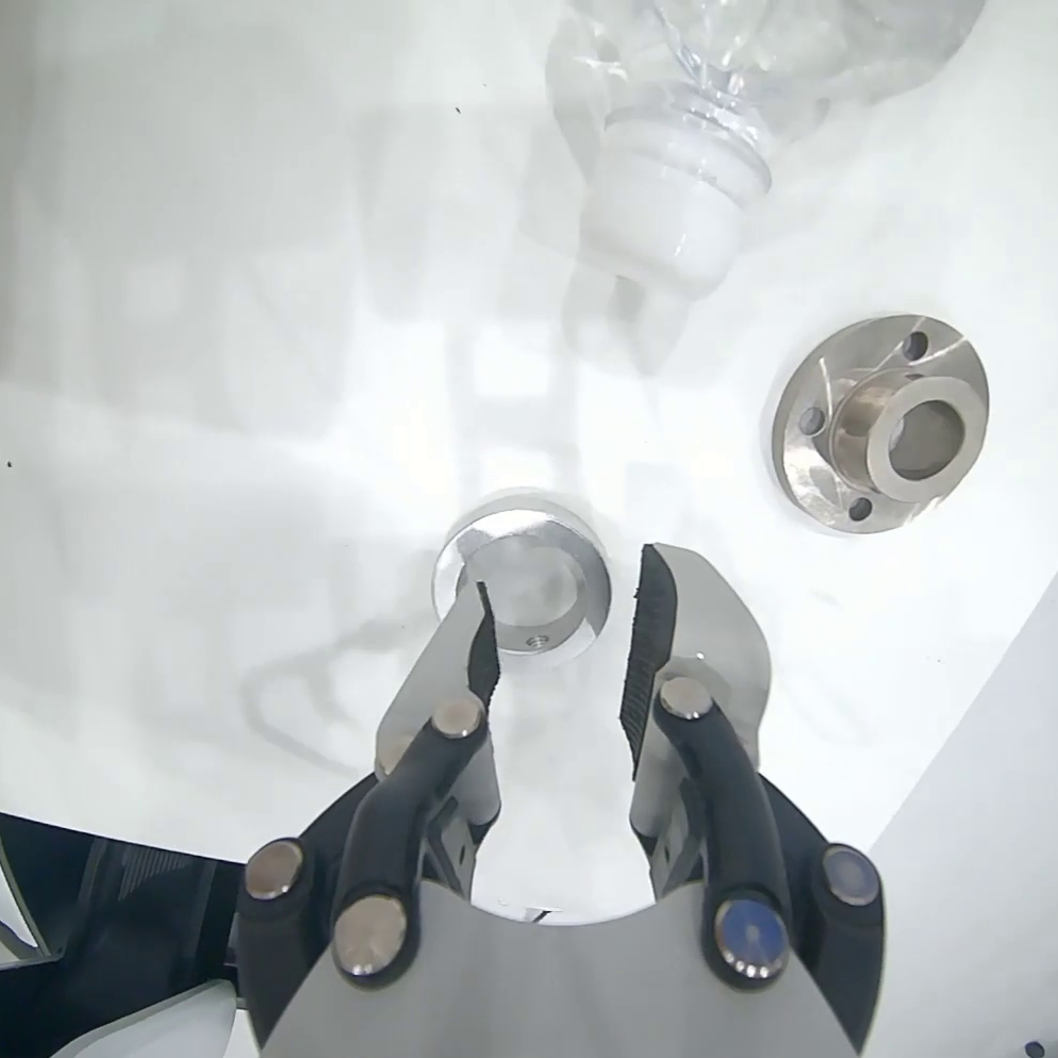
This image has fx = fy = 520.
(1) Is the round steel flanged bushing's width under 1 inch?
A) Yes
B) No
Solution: B) No
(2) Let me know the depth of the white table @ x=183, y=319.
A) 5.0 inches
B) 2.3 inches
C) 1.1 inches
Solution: A) 5.0 inches
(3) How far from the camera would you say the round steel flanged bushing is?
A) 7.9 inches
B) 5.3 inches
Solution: B) 5.3 inches
